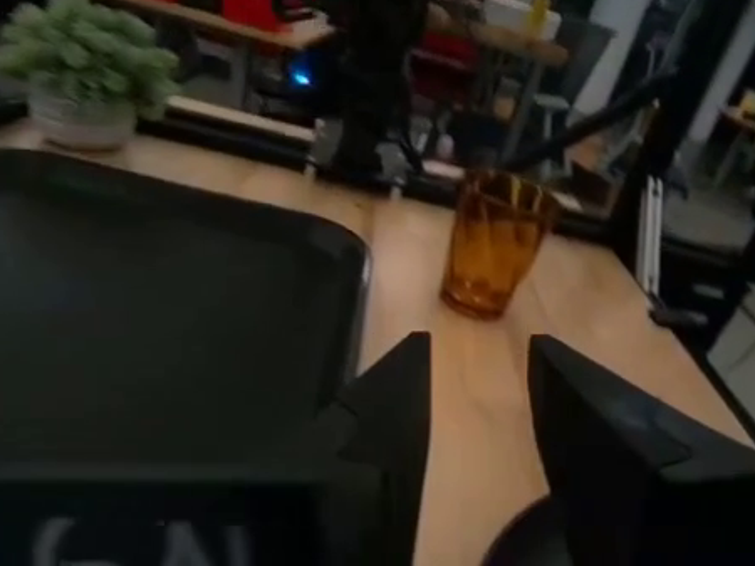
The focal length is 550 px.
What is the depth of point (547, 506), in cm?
28.1
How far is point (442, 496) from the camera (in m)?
0.30
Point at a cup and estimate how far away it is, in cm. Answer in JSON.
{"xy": [509, 210], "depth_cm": 43.3}
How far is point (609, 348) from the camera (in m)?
0.50
